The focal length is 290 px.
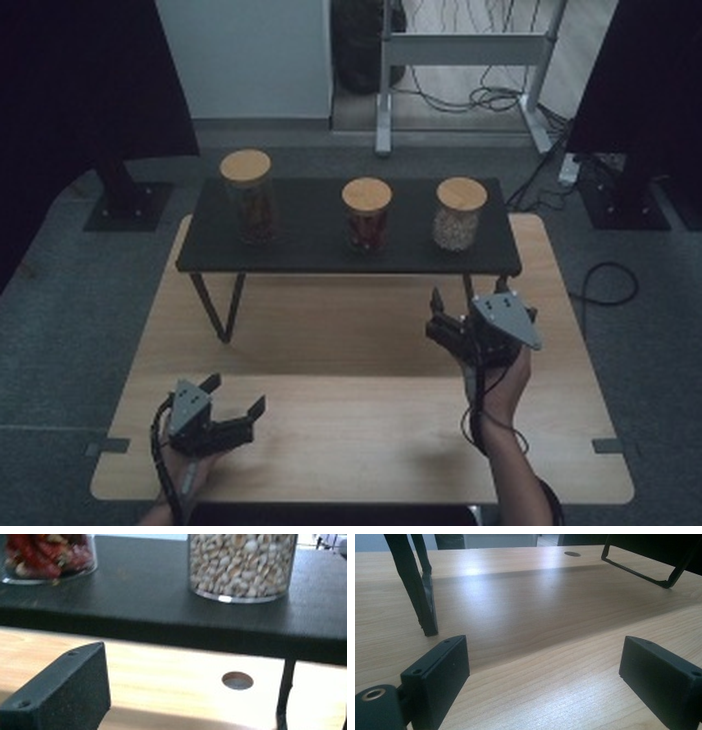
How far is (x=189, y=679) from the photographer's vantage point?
45.3cm

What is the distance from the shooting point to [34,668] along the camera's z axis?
483 millimetres

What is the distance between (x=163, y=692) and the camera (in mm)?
425

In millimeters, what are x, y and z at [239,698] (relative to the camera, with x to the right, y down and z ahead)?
(94, 94, 406)

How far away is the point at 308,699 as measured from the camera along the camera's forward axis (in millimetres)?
398

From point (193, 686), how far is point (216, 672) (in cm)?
5.1

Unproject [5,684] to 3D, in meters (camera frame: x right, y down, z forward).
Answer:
(-0.237, 0.076, 0.447)

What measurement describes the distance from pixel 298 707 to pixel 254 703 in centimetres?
6.1

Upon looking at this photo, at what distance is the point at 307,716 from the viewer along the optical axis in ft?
1.211

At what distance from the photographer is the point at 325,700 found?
1.292 feet

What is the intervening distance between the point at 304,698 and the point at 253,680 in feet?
0.260

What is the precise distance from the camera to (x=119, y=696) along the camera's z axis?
419 millimetres

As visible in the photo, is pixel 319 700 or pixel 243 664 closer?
pixel 319 700

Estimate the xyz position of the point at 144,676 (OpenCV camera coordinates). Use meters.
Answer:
(-0.044, 0.069, 0.459)

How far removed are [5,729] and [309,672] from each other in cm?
47.0

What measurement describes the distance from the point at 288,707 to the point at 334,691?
8.8 cm

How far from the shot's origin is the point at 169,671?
18.64 inches

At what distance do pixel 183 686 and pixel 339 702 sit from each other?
0.226 metres

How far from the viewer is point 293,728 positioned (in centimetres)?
35.1
